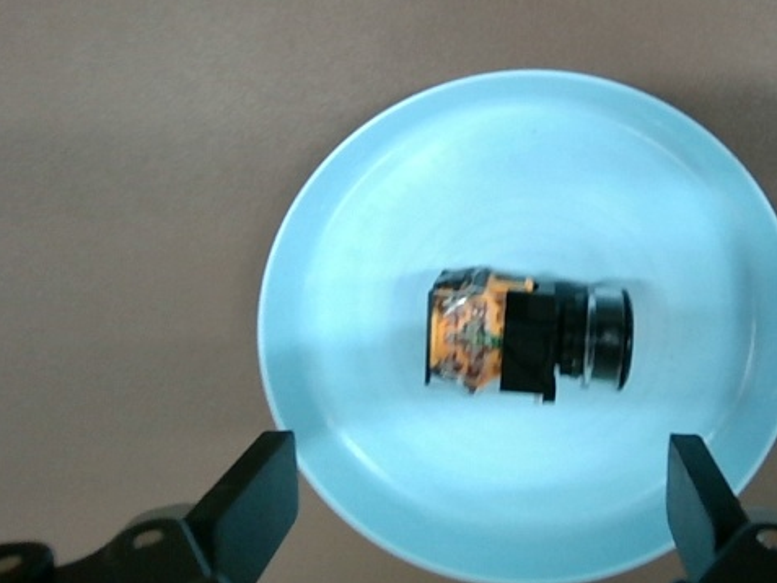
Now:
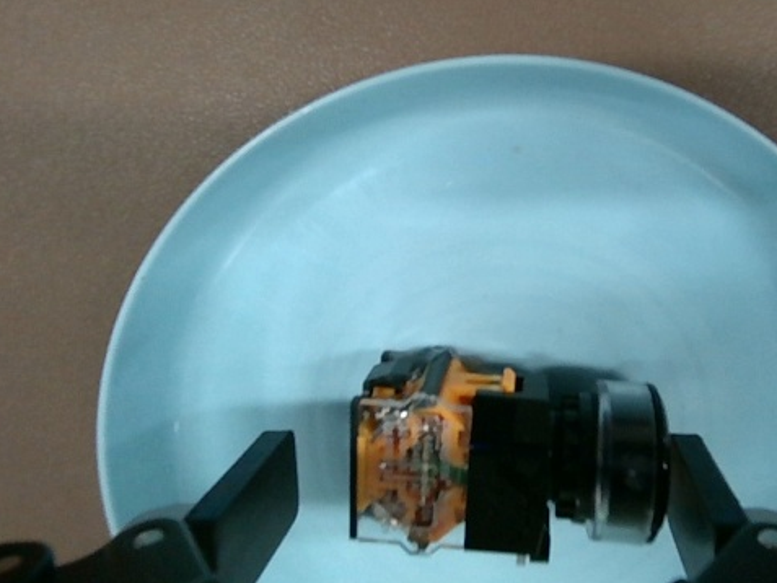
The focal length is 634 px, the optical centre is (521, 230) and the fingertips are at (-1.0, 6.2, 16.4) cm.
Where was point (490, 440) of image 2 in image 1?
[517, 320]
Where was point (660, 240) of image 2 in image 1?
[634, 197]
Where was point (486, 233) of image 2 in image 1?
[513, 189]
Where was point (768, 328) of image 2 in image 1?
[707, 258]
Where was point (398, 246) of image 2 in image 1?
[453, 198]
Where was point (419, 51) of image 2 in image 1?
[468, 66]
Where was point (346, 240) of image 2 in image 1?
[418, 193]
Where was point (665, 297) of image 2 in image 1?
[637, 235]
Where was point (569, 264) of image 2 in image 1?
[570, 210]
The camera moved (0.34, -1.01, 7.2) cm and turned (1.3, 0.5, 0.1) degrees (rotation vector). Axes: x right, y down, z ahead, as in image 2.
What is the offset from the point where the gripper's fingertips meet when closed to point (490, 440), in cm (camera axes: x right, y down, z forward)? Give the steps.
Same point in image 1: (517, 320)
Lens distortion: small
Without the rotation = (517, 320) rotated by (-1.3, -0.5, -0.1) degrees = (512, 335)
Shift in y = 335 - 440 = -105 px
Pixels from centre = 335 - 230 = 105 px
Depth = (focal length · move down - pixels from centre · move ahead) / shift = (634 · (-1.01) - 105 · 7.2) / (-105) = (-640.34 - 756) / (-105) = -1396.34 / (-105) = 13.3 cm
Right of the camera = (x - centre x) · depth / focal length = (490 - 521) · 13.3 / 634 = -0.7 cm
Down from the camera = (y - centre y) · depth / focal length = (440 - 230) · 13.3 / 634 = 4.4 cm
Offset = (right, down, depth) - fingertips = (-0.7, 4.4, 13.3) - (-1.0, 6.2, 16.4) = (0.3, -1.8, -3.1) cm
Between the fingers? no
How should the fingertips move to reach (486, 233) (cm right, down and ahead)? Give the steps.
Same point in image 1: (513, 189)
Lens distortion: small
Without the rotation = (513, 189) rotated by (-1.3, -0.5, -0.1) degrees = (507, 203)
Shift in y = 203 - 233 = -30 px
Pixels from centre = 203 - 230 = -27 px
Depth = (focal length · move down - pixels from centre · move ahead) / shift = (634 · (-1.01) - (-27) · 7.2) / (-30) = (-640.34 - (-194.4)) / (-30) = -445.94 / (-30) = 14.9 cm
Right of the camera = (x - centre x) · depth / focal length = (486 - 521) · 14.9 / 634 = -0.8 cm
Down from the camera = (y - centre y) · depth / focal length = (233 - 230) · 14.9 / 634 = 0.1 cm
Offset = (right, down, depth) - fingertips = (-0.8, 0.1, 14.9) - (-1.0, 6.2, 16.4) = (0.2, -6.1, -1.5) cm
Between the fingers? no
